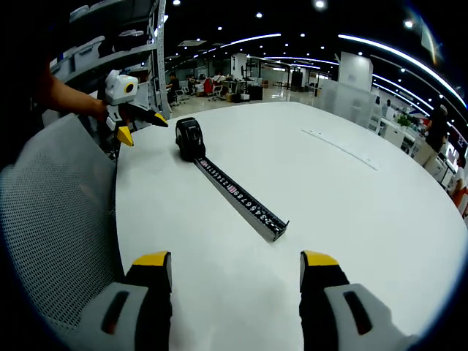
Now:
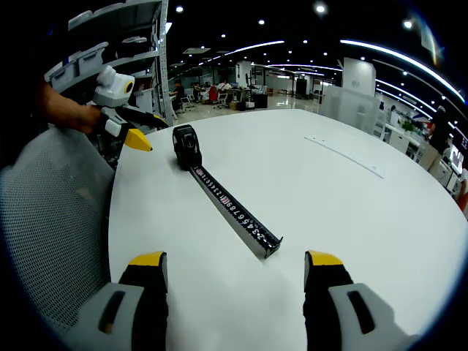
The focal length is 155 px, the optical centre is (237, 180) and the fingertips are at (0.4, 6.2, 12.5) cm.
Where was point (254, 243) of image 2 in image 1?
[262, 227]
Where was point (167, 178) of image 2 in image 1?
[171, 169]
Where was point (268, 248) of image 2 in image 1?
[276, 232]
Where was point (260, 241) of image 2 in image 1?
[268, 225]
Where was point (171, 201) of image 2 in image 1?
[178, 192]
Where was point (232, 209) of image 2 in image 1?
[239, 197]
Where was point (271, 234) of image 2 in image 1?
[278, 219]
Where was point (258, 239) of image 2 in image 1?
[266, 224]
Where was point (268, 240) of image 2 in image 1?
[276, 224]
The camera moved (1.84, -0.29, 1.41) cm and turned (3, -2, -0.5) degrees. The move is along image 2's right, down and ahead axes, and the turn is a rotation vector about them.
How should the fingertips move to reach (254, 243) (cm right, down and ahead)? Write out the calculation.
Same point in image 1: (262, 227)
Lens distortion: small
With the camera's turn undone = (262, 227) rotated by (-3, 2, 0.5) degrees = (268, 237)
Parallax in x = 268 - 254 = 14 px
Pixels from centre = 268 - 237 = 31 px
Depth = (focal length * move right - pixels from centre * move ahead) / parallax = (155 * 1.84 - 31 * 1.41) / 14 = (285.2 - 43.71) / 14 = 241.49 / 14 = 17.2 cm
Right of the camera: about 2.0 cm
Down from the camera: about 7.4 cm
Offset = (right, down, depth) - fingertips = (2.0, 7.4, 17.2) - (0.4, 6.2, 12.5) = (1.6, 1.2, 4.7) cm
Between the fingers? no
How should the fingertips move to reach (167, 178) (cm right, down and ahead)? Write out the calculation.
Same point in image 1: (171, 169)
Lens distortion: too large to triangulate
Depth by eye: about 29.9 cm
Right of the camera: about -14.4 cm
Down from the camera: about -0.5 cm
Offset = (right, down, depth) - fingertips = (-14.4, -0.5, 29.9) - (0.4, 6.2, 12.5) = (-14.8, -6.7, 17.4) cm
Between the fingers? no
